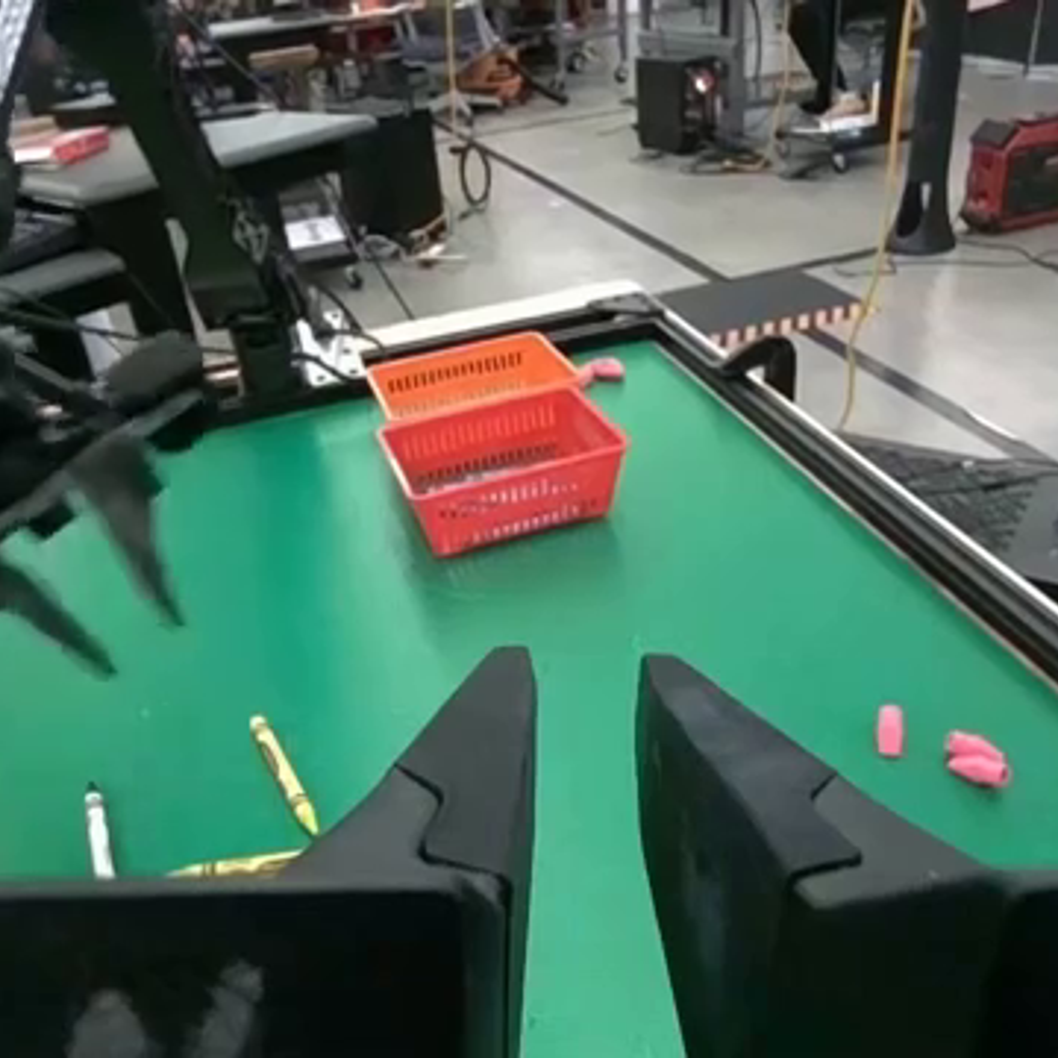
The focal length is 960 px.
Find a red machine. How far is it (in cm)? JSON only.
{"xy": [1035, 160], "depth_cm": 335.1}
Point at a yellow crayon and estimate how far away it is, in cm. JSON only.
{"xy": [260, 724], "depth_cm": 51.4}
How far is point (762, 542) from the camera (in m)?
0.615
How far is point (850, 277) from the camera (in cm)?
308.8
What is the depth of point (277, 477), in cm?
75.0
